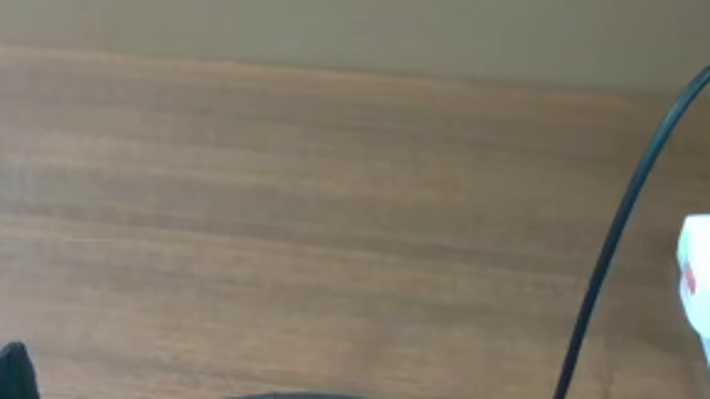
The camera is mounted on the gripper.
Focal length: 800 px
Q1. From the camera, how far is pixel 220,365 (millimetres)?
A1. 366

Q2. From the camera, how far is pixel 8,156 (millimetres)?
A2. 518

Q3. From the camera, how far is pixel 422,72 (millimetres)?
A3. 636

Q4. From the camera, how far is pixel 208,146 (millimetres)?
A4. 532

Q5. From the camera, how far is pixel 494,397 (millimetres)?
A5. 349

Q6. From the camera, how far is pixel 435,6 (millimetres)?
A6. 603

